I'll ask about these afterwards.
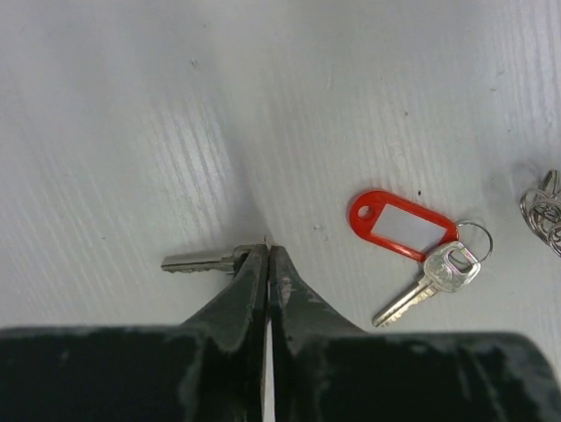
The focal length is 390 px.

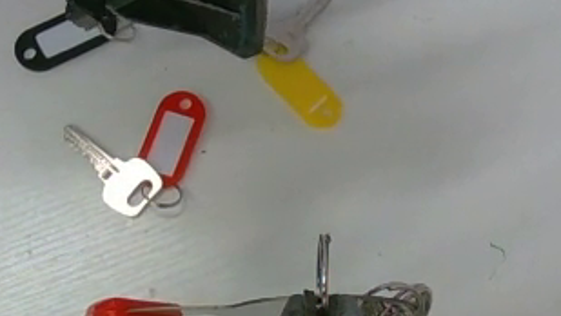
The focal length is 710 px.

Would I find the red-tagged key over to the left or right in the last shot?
left

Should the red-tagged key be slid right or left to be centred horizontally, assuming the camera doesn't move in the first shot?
left

